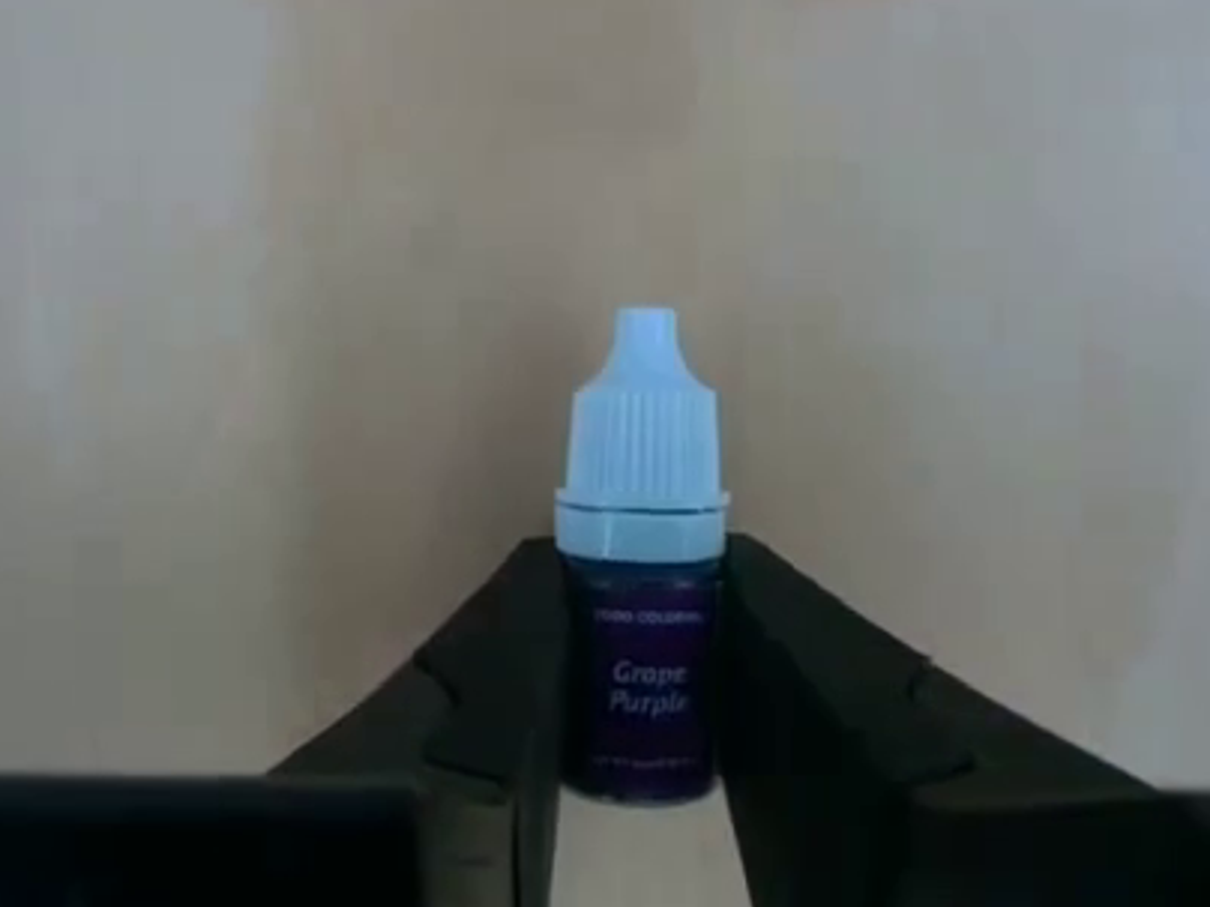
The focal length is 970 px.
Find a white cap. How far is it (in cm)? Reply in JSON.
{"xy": [642, 498], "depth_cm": 8.7}
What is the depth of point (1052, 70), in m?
0.11
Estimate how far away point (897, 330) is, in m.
0.11
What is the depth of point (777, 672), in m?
0.08
